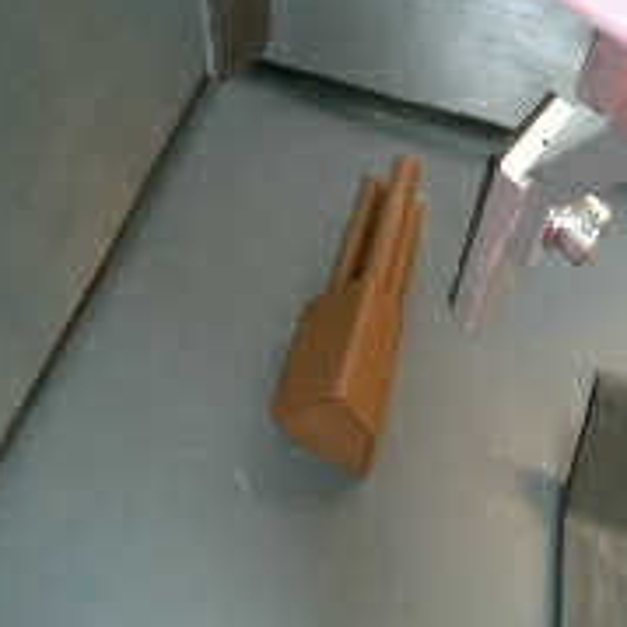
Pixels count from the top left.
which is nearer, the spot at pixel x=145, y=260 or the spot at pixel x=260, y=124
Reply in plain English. Of the two, the spot at pixel x=145, y=260 and the spot at pixel x=260, y=124, the one nearest the camera is the spot at pixel x=145, y=260.
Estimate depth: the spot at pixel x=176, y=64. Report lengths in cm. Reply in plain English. The spot at pixel x=176, y=64 sits 29 cm from the camera.
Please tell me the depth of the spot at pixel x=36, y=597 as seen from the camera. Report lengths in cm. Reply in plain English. The estimated depth of the spot at pixel x=36, y=597 from the camera is 19 cm.
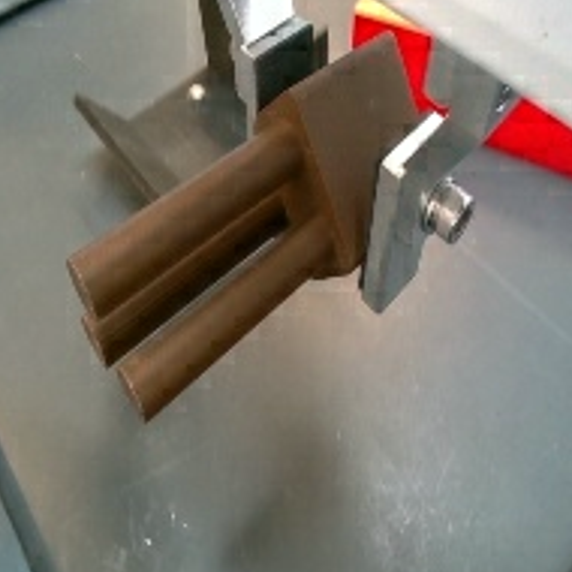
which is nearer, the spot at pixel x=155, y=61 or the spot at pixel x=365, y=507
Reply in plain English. Of the two, the spot at pixel x=155, y=61 and the spot at pixel x=365, y=507, the one nearest the camera is the spot at pixel x=365, y=507.
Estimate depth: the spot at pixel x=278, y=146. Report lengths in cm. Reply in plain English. The spot at pixel x=278, y=146 sits 12 cm from the camera.
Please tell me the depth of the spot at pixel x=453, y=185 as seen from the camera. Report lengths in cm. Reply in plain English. The estimated depth of the spot at pixel x=453, y=185 from the camera is 11 cm.
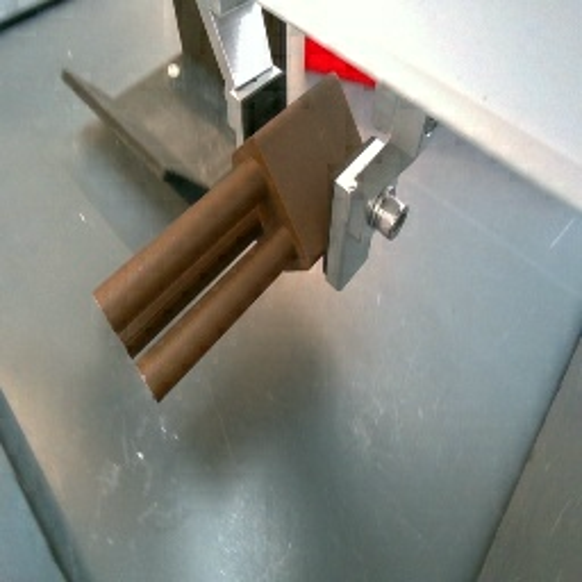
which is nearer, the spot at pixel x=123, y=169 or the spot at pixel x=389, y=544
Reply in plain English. Of the two, the spot at pixel x=123, y=169 and the spot at pixel x=389, y=544, the one nearest the camera is the spot at pixel x=389, y=544.
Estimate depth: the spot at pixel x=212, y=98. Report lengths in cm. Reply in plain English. The spot at pixel x=212, y=98 sits 28 cm from the camera.
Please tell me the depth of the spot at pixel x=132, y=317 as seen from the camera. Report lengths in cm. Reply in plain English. The estimated depth of the spot at pixel x=132, y=317 from the camera is 10 cm.
